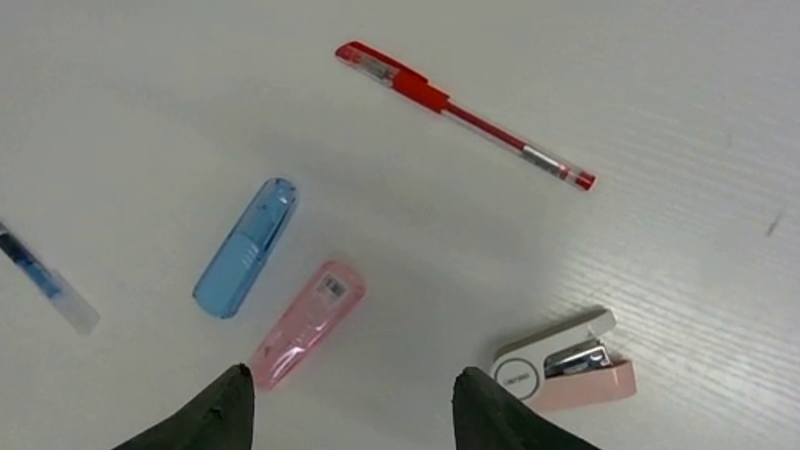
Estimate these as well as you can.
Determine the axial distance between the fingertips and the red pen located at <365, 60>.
Something like 22.8 centimeters.
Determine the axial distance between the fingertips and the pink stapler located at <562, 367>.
Something like 8.5 centimeters.
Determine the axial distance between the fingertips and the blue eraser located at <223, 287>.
Something like 14.9 centimeters.
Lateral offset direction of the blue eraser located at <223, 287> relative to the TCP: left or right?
I'm going with left.
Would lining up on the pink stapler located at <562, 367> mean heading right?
Yes
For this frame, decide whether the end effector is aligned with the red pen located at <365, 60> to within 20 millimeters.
No
